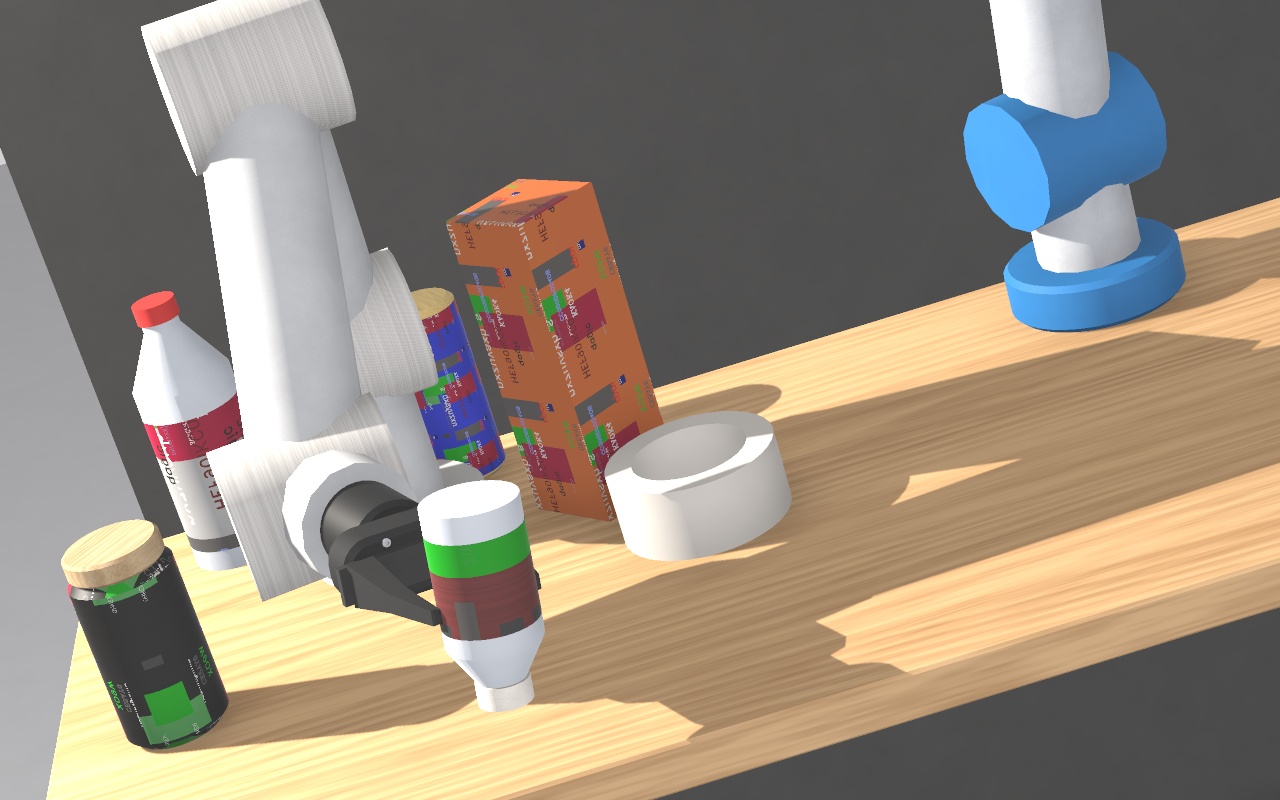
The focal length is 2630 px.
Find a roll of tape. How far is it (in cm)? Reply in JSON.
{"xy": [704, 499], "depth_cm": 162.5}
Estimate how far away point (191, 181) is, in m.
2.123
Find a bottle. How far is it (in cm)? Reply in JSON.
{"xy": [188, 423], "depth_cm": 178.1}
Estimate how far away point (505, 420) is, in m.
2.229
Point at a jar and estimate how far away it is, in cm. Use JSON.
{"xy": [144, 634], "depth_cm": 156.7}
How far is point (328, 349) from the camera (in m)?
1.561
